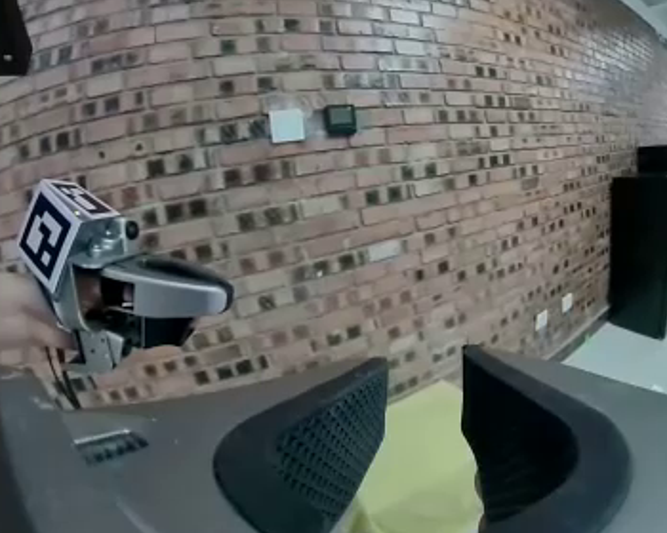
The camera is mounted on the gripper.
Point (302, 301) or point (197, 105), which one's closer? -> Point (197, 105)
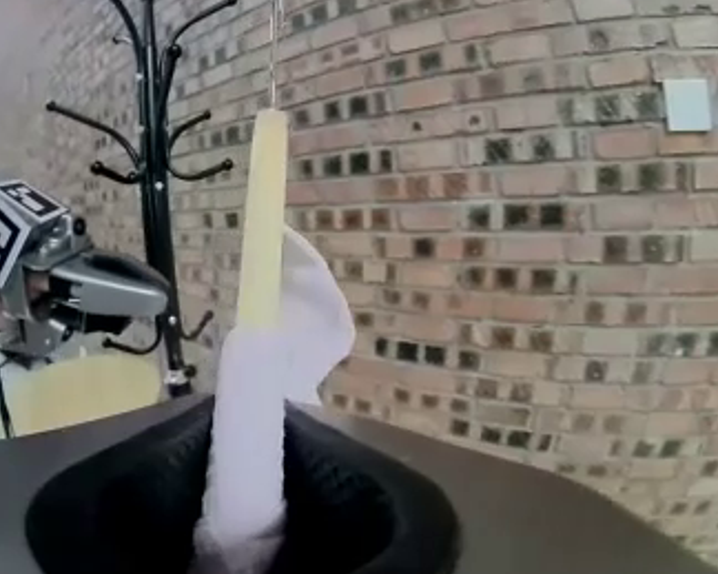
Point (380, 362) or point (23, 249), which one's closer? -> Point (23, 249)
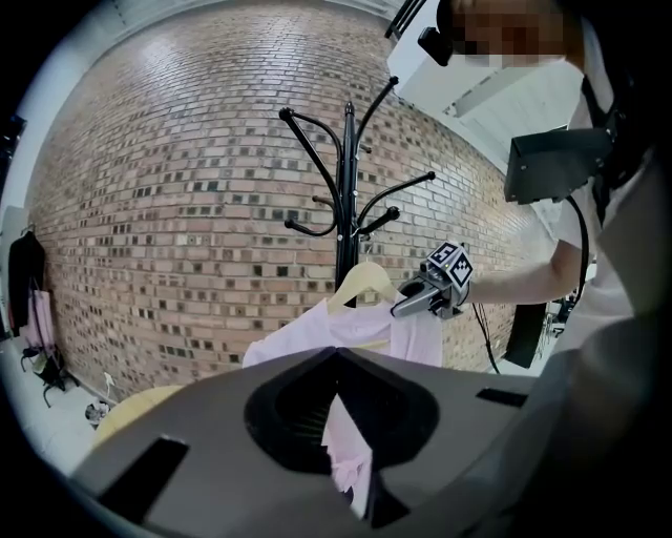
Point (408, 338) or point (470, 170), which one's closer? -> Point (408, 338)
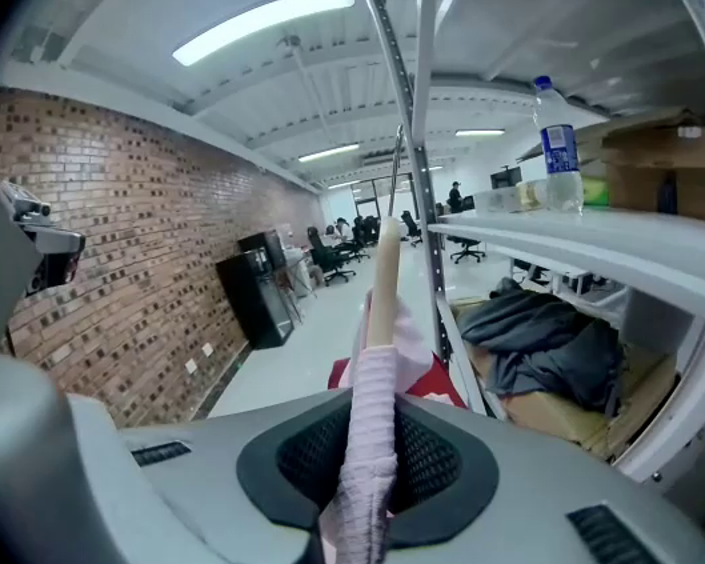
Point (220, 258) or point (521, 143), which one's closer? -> Point (220, 258)
